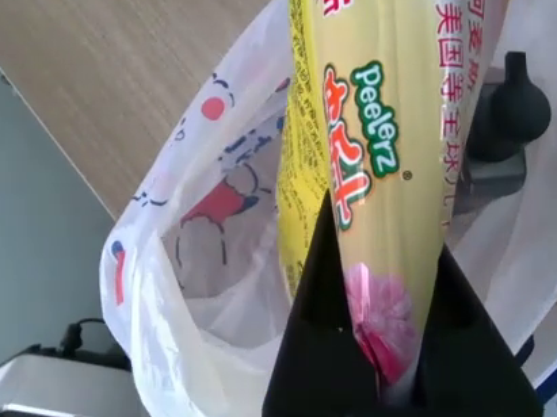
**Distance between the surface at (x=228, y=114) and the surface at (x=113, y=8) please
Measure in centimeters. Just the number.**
18

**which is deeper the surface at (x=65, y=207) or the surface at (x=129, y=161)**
surface at (x=65, y=207)

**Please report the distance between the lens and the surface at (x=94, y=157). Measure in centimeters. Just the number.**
32

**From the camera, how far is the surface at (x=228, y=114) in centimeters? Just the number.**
21

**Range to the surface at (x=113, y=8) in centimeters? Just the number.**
33

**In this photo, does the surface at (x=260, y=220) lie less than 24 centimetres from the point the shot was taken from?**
no

